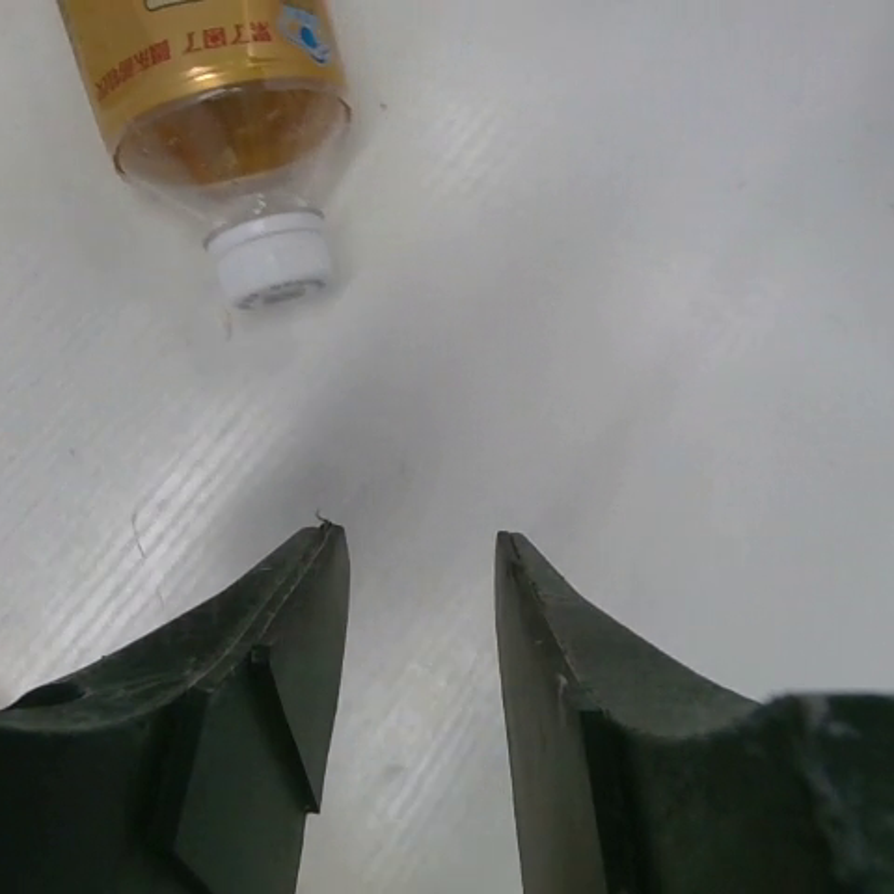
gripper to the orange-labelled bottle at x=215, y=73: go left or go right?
left

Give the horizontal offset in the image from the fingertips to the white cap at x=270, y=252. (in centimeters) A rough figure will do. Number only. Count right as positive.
-4

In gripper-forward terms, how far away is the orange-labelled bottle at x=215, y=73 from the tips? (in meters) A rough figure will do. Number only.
0.11

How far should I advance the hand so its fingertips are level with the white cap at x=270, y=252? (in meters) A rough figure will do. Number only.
0.10

